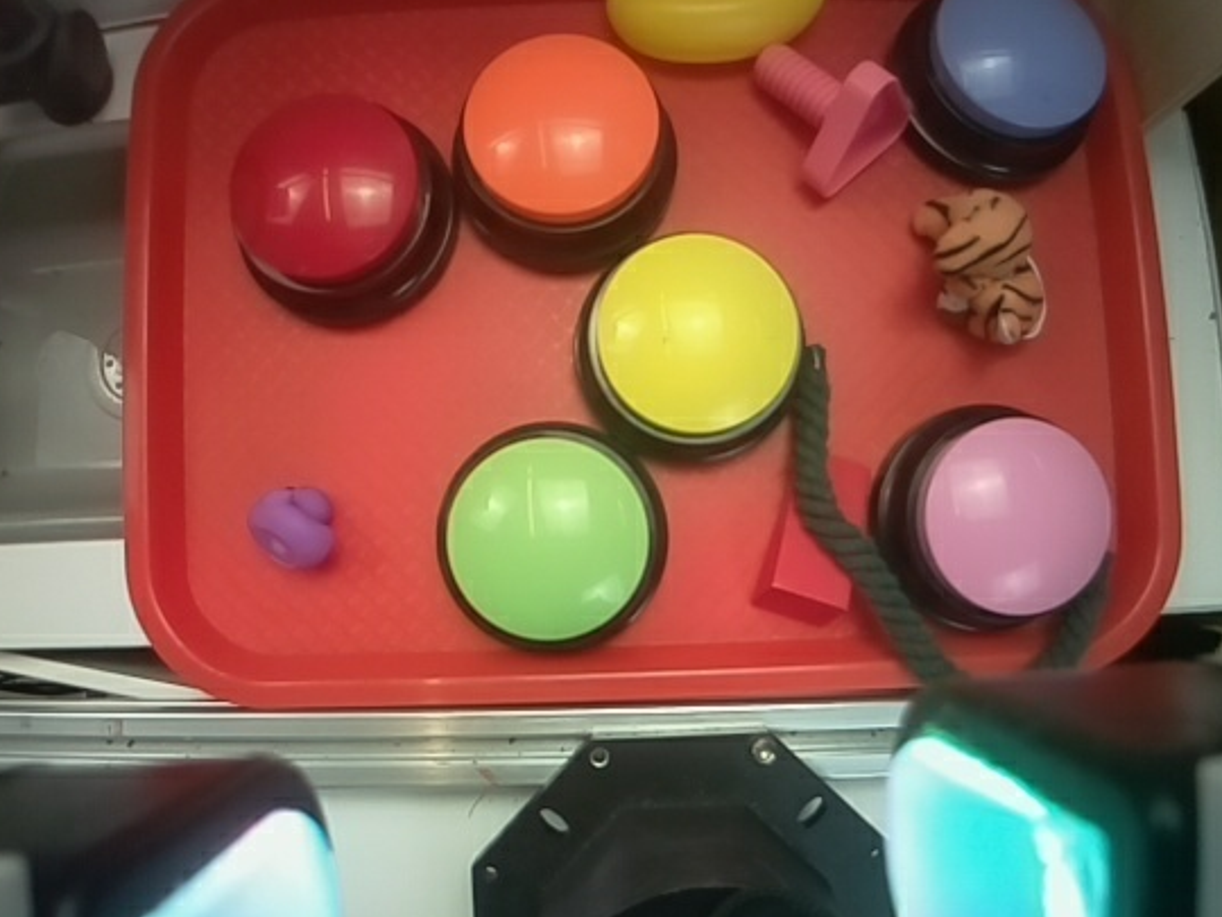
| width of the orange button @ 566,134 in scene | 8 cm. |
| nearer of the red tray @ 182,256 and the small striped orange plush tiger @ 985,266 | The small striped orange plush tiger. |
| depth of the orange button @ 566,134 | 27 cm. |
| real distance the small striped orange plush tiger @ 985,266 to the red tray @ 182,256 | 33 cm. |
